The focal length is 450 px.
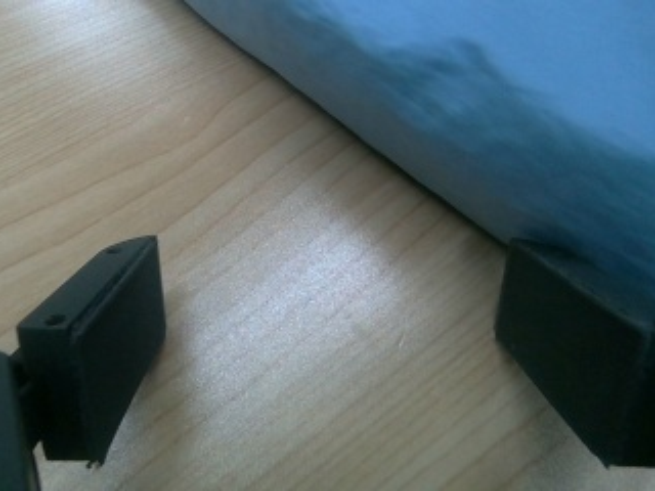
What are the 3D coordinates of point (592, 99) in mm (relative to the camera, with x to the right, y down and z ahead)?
(46, -25, 80)

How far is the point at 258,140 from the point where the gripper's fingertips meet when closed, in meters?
0.046

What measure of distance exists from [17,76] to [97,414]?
0.409 ft

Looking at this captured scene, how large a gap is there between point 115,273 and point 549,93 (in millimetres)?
83

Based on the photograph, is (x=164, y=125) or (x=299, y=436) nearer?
(x=299, y=436)

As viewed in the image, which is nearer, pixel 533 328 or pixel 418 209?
pixel 533 328

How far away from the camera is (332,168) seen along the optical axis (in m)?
0.126

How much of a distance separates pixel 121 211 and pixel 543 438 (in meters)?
0.114

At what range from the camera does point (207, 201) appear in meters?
0.118

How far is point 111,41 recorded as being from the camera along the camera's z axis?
0.145 m

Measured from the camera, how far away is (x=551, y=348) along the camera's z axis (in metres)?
0.078

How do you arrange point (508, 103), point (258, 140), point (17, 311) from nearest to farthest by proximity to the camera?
point (508, 103) → point (17, 311) → point (258, 140)

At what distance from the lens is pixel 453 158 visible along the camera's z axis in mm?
88

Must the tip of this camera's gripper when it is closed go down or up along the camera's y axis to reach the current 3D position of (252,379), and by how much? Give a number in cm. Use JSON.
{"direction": "down", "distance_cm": 2.2}

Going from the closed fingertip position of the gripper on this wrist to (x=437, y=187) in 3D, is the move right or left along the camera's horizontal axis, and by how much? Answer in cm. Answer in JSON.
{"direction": "right", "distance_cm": 2.8}

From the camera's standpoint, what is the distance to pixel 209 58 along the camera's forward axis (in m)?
0.144

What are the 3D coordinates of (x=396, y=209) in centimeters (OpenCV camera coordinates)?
(1.8, -1.0, 12.1)

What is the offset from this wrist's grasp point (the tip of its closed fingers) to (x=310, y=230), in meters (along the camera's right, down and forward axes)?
(-0.005, -0.012, 0.003)

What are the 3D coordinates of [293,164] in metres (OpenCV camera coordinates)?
(-0.010, -0.023, 0.126)

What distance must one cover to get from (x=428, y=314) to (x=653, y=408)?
0.049 m

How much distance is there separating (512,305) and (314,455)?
0.050 metres

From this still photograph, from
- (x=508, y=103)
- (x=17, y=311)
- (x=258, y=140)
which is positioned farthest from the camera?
(x=258, y=140)

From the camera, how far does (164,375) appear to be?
0.319 ft

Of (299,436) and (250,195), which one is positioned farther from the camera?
(250,195)

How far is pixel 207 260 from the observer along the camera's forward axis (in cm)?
11.0

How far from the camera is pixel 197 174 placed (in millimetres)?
122

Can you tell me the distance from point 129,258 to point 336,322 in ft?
0.161
